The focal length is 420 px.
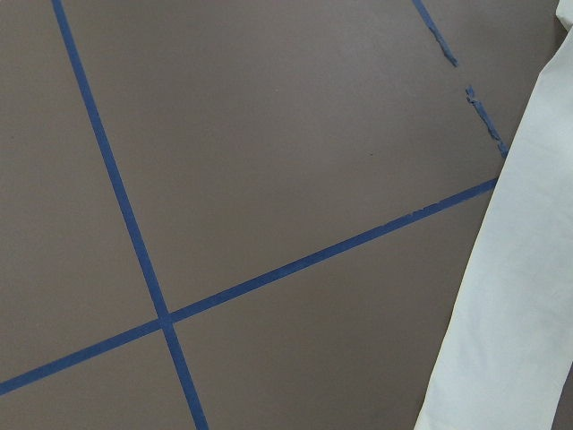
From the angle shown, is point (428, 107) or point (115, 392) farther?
point (428, 107)

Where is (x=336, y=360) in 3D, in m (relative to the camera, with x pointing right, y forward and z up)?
(0.046, 0.389, -0.134)

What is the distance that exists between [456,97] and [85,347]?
463mm

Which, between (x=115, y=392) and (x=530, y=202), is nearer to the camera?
(x=115, y=392)

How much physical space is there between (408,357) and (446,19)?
39.6 cm

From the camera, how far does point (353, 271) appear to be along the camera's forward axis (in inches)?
16.23

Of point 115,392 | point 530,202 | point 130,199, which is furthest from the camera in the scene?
point 530,202

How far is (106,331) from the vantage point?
37.8 centimetres

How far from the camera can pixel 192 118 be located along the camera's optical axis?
0.439m

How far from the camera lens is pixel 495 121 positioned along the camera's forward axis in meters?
0.471

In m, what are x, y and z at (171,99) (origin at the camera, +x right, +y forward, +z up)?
(-0.123, 0.442, 0.125)

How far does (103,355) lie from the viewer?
37.2 centimetres

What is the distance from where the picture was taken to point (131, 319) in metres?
0.382

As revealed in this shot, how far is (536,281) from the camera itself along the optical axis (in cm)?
42.4

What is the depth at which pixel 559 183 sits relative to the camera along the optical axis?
455 millimetres

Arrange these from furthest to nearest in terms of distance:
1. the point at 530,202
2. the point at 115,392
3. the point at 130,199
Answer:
1. the point at 530,202
2. the point at 130,199
3. the point at 115,392

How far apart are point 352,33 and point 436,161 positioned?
17.9cm

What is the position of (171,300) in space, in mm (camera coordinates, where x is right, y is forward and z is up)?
(-108, 390, -78)

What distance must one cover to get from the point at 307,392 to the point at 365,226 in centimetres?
16.9

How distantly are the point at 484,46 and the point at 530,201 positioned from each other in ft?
0.643

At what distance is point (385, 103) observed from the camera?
46.4 cm

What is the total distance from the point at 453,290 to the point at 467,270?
0.027 metres

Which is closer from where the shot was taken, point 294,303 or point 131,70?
point 294,303
